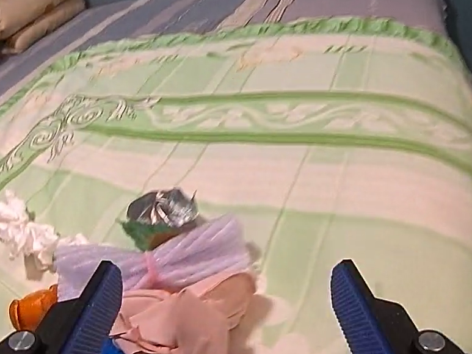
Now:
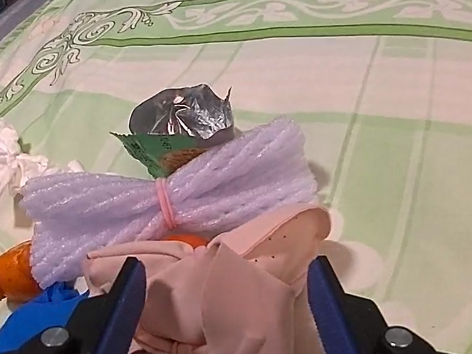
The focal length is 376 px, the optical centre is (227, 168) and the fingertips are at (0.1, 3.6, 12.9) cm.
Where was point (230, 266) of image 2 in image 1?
[191, 301]
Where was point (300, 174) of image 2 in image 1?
[239, 251]
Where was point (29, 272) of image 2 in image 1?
[48, 310]
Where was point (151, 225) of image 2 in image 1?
[142, 281]
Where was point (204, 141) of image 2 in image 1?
[177, 228]
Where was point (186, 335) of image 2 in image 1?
[166, 341]
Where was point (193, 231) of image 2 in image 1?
[169, 285]
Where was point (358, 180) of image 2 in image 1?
[280, 254]
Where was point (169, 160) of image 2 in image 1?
[152, 239]
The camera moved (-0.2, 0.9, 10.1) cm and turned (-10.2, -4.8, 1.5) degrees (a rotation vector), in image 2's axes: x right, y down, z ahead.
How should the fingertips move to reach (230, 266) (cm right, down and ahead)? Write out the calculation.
Same point in image 1: (191, 301)
Lens distortion: too large to triangulate
Depth ≈ 11.6 cm
Right of the camera = (x - centre x) · depth / focal length = (230 - 227) · 11.6 / 376 = 0.1 cm
Down from the camera = (y - centre y) · depth / focal length = (266 - 168) · 11.6 / 376 = 3.0 cm
From the fingertips = (right, down, depth) - fingertips = (0.1, 3.0, 11.6) - (0.1, 3.6, 12.9) = (0.0, -0.6, -1.3) cm
Between the fingers? yes
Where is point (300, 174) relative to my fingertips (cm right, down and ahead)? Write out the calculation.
Same point in image 1: (239, 251)
Lens distortion: small
Corrected for the turn = (239, 251) rotated by (10.2, 4.8, -1.5) degrees = (271, 182)
Parallax in x = 271 - 300 = -29 px
Pixels from centre = 271 - 227 = 44 px
Depth = (focal length · move right - pixels from centre · move ahead) / parallax = (376 · (-0.2) - 44 · 10.1) / (-29) = (-75.2 - 444.4) / (-29) = -519.6 / (-29) = 17.9 cm
Right of the camera = (x - centre x) · depth / focal length = (300 - 227) · 17.9 / 376 = 3.5 cm
Down from the camera = (y - centre y) · depth / focal length = (174 - 168) · 17.9 / 376 = 0.3 cm
From the fingertips = (right, down, depth) - fingertips = (3.5, 0.3, 17.9) - (0.1, 3.6, 12.9) = (3.4, -3.3, 5.0) cm
Between the fingers? no
